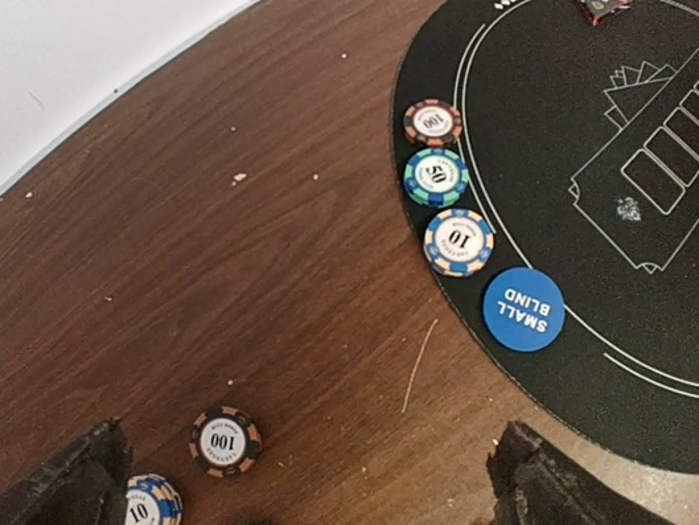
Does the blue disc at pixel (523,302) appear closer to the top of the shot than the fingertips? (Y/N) Y
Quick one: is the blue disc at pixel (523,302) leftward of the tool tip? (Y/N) N
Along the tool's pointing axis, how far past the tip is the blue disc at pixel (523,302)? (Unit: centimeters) 12.7
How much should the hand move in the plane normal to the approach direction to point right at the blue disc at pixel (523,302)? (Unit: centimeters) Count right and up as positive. 12.0, -4.6
